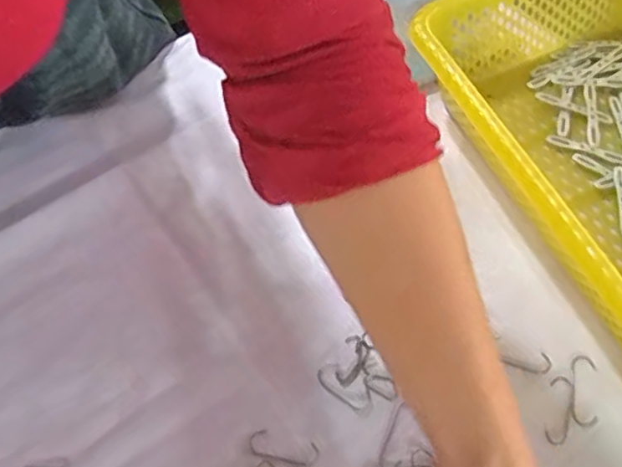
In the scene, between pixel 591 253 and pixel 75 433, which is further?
pixel 75 433

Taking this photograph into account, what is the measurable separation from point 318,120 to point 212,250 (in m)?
0.255

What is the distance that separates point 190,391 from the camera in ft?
1.464

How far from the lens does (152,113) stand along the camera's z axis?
0.598 m

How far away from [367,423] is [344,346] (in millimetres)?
54

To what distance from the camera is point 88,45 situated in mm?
524

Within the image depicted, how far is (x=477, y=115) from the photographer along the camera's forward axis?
1.393 feet

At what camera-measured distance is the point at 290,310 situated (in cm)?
46.8

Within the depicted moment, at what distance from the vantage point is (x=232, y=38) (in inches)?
10.42

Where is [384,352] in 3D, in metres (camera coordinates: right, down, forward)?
(0.035, 0.053, 0.289)

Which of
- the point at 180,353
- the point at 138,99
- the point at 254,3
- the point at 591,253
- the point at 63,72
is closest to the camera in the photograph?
the point at 254,3

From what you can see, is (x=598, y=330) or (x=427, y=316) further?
(x=598, y=330)

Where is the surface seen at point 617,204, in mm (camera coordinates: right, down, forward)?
(238, -22, 459)

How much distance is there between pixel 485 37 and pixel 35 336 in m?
0.417

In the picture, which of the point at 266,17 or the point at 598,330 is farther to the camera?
the point at 598,330

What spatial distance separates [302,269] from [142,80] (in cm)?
26.1

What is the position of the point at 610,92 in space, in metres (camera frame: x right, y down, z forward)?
(0.264, -0.124, 0.515)

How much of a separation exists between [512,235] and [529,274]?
33mm

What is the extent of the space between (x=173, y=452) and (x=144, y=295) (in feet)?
0.389

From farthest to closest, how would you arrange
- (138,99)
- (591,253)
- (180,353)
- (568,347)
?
(138,99), (180,353), (568,347), (591,253)

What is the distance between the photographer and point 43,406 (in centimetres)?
46.7

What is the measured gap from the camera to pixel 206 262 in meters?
0.500

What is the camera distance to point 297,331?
1.500ft
